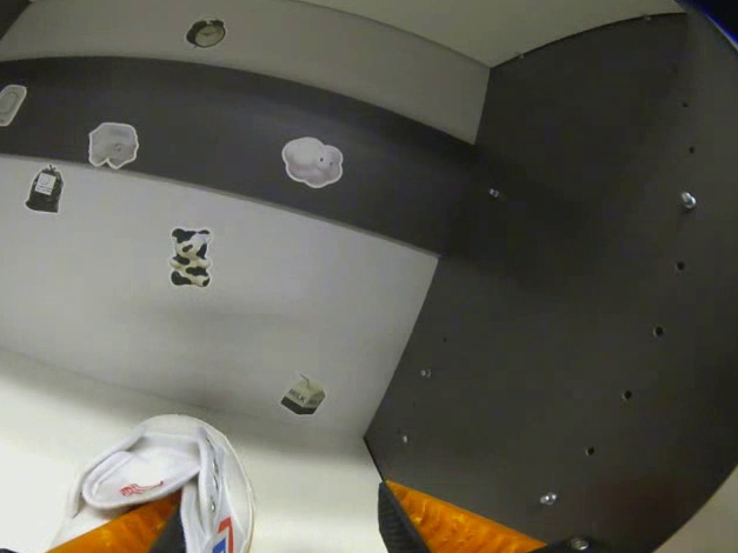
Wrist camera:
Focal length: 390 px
### Not the pixel distance, the real one: how far is pixel (167, 85) from pixel (98, 175)? Round it. Say it as you would aloud.
ten centimetres

### Could you work out the distance between pixel (531, 368) and pixel (569, 350)? Round it. Say it as you would aloud.
three centimetres

### Say the depth of pixel (27, 244). Round it. Say it as you would aloud.
twenty-two centimetres

### is pixel (93, 324) closer than 60 centimetres to the camera
yes

### Taking pixel (531, 368) as the reference, how far behind it is pixel (358, 313) in depth? Round it. Say it as you would aloud.
thirteen centimetres

